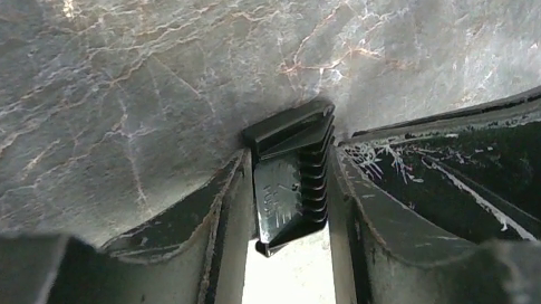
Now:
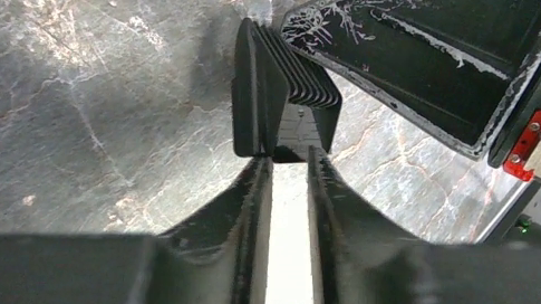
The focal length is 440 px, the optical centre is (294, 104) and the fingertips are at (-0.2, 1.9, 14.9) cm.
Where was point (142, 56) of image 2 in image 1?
[198, 116]
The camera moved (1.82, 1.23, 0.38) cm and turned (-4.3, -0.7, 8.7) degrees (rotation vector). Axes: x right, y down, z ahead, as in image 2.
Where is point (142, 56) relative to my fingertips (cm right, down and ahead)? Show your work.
Same point in image 1: (198, 116)
Lens distortion: small
Without the rotation = (198, 116) rotated by (4.3, 0.7, -8.7) degrees = (204, 97)
Parallax in x = 204 - 142 = 62 px
Pixels from centre = 204 - 294 = -90 px
Depth = (focal length × move right - pixels from centre × move ahead) / parallax = (440 × 1.82 - (-90) × 0.38) / 62 = (800.8 - (-34.2)) / 62 = 835 / 62 = 13.5 cm
Right of the camera = (x - centre x) × depth / focal length = (142 - 294) × 13.5 / 440 = -4.7 cm
Down from the camera = (y - centre y) × depth / focal length = (56 - 104) × 13.5 / 440 = -1.5 cm
From the fingertips = (right, down, depth) - fingertips = (-4.7, -1.5, 13.5) - (-0.2, 1.9, 14.9) = (-4.5, -3.4, -1.4) cm
If I closed now, would that point be between the fingertips? no
